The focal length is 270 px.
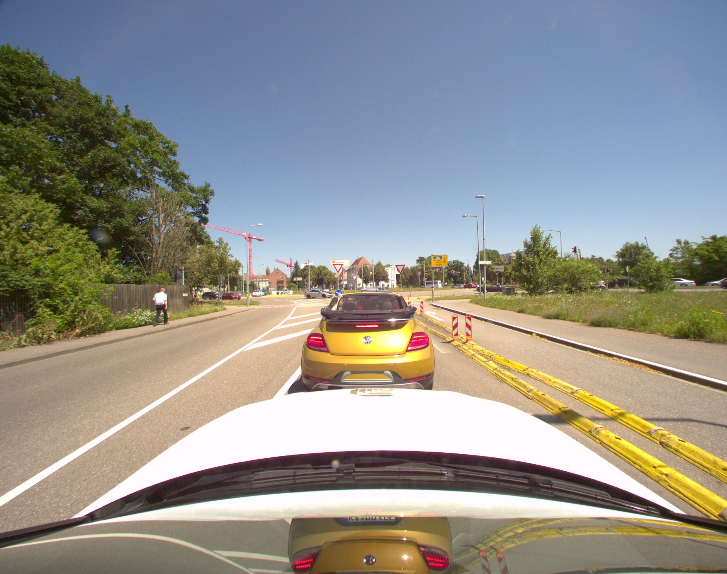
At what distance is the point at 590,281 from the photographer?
76.7ft

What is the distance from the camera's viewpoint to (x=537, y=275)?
2318 cm

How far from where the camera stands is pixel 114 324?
1172cm

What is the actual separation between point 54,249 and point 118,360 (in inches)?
355

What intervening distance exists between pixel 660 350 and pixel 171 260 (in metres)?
22.5

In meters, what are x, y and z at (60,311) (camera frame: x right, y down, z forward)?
(-11.42, 0.95, 10.08)

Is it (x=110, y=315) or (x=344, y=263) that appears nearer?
(x=110, y=315)

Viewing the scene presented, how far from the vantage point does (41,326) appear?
30.0ft

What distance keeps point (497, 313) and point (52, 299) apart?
18.1 meters

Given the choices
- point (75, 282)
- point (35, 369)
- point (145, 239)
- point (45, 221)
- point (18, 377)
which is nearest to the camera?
point (18, 377)

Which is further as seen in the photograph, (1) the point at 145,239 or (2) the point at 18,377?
(1) the point at 145,239

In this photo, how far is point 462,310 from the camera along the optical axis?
15.4 meters

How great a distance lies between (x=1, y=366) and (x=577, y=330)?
14795 millimetres

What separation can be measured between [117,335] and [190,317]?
6.84 m

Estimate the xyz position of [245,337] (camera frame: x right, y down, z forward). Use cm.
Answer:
(-420, 174, 927)

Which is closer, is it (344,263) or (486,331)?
(486,331)

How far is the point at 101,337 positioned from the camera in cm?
1002

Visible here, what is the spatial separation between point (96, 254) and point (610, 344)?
20.5 meters

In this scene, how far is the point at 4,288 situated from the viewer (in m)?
8.27

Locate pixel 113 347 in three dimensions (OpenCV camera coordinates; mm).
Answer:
(-7990, 1921, 8525)

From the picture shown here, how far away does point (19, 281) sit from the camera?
340 inches

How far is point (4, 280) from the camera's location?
8.30 m

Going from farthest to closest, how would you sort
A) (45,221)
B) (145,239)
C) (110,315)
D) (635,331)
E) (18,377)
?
(145,239)
(45,221)
(110,315)
(635,331)
(18,377)
